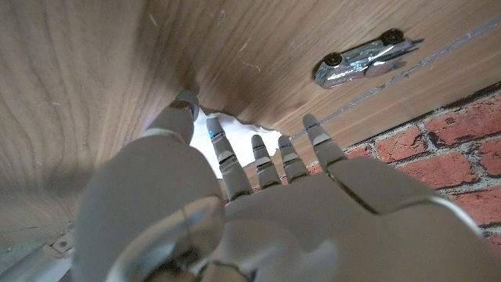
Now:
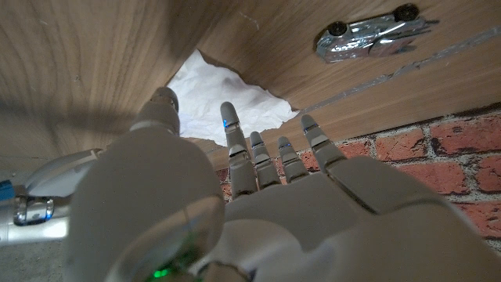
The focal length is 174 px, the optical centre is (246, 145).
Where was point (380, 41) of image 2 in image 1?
[374, 64]
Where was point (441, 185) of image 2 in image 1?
[450, 177]
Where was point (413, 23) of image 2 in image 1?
[401, 45]
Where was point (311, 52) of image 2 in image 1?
[309, 81]
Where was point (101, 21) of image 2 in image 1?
[112, 92]
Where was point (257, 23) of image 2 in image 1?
[259, 68]
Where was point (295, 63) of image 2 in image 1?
[295, 92]
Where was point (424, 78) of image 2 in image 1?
[413, 83]
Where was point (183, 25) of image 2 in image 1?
[190, 81]
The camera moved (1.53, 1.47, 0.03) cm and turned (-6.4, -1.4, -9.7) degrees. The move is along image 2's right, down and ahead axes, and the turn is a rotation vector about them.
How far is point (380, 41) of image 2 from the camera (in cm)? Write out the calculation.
Match in image 1: (374, 64)
Lens distortion: small, but non-square pixels can throw off triangulation
Estimated depth: about 12.9 cm
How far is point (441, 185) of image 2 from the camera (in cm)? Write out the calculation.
Match in image 1: (450, 177)
Lens distortion: small
Without the rotation = (450, 177) rotated by (6.4, 1.4, 9.7) degrees = (448, 192)
Parallax in x = 448 - 441 = 7 px, too small to triangulate
Estimated depth: about 34.1 cm
